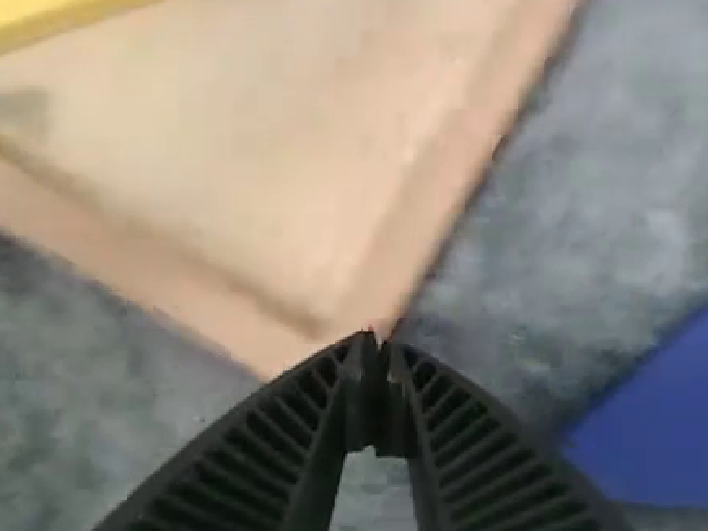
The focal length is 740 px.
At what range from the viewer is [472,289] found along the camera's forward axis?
13.6 centimetres

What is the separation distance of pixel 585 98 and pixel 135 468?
4.35 inches

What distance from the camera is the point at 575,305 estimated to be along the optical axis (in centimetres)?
13.8

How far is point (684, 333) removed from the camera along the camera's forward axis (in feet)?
0.437

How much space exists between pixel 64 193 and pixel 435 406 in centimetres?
8.4

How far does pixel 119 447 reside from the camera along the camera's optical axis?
0.475 ft

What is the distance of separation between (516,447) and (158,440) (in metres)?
0.076

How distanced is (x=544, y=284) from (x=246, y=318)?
5.5 centimetres

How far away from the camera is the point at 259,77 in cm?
14.3

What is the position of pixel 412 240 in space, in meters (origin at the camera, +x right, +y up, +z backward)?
(0.011, 0.005, -0.137)

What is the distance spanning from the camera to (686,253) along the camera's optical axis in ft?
0.449

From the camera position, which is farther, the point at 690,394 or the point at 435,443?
the point at 690,394

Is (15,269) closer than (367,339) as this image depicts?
No

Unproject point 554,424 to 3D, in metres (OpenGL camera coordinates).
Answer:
(0.038, -0.030, -0.139)

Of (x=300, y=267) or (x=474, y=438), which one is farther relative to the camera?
(x=300, y=267)

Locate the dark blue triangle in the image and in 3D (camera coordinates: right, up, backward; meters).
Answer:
(699, 404), at (0.063, -0.025, -0.132)

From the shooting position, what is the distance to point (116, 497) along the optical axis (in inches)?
5.72

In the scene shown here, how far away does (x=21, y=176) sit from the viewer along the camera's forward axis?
0.464 ft
